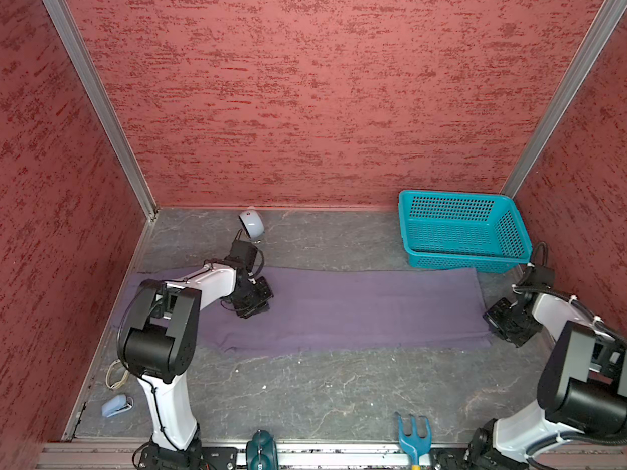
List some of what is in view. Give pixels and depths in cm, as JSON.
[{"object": "teal alarm clock", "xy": [262, 454], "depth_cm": 70.2}, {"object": "white egg-shaped timer", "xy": [251, 220], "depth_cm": 109.5}, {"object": "blue garden fork yellow handle", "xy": [416, 445], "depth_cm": 76.5}, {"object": "teal plastic basket", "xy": [478, 232], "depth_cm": 117.9}]
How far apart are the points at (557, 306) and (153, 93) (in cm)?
102.1
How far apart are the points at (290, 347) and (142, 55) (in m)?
0.801
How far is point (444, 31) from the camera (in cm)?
83.1
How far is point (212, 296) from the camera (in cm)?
65.7
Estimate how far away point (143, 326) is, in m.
0.526
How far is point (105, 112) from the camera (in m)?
0.966
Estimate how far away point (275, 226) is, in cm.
119.2
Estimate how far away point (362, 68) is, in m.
0.892
